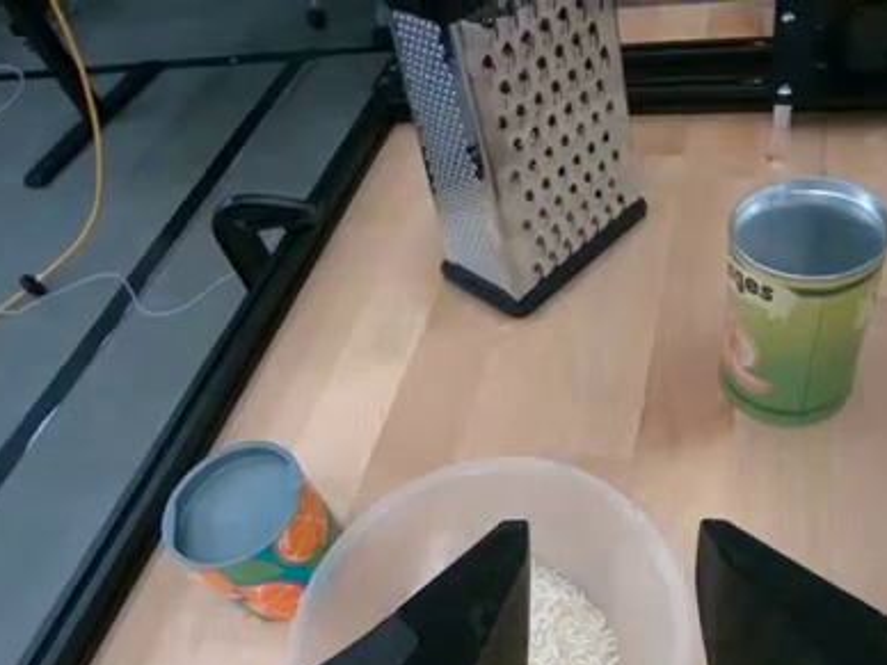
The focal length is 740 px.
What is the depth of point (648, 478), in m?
0.366
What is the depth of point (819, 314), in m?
0.310
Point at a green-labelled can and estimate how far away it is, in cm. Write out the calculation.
Position in the image: (812, 229)
Edges: (801, 424), (813, 178)
Apparent size = sqrt((813 - 801)^2 + (424 - 178)^2) = 246 px
Physical size: about 11.6 cm
Depth = focal length * physical size / apparent size = 740 * 11.6 / 246 = 34.9 cm
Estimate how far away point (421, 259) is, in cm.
50.0
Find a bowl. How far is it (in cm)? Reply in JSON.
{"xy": [593, 535], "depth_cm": 32.1}
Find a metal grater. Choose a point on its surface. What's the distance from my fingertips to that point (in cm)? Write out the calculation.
Where the fingertips would meet: pixel (610, 548), depth: about 11.0 cm
Metal grater: pixel (513, 71), depth: about 36.2 cm
Ahead = object depth - fingertip depth = 36.2 - 11.0 = 25.2 cm
Right of the fingertips: about -2.4 cm
Down from the fingertips: about -19.0 cm
Distance = sqrt(ahead^2 + right^2 + down^2) = sqrt(25.2^2 + (-2.4)^2 + (-19.0)^2) = 31.7 cm
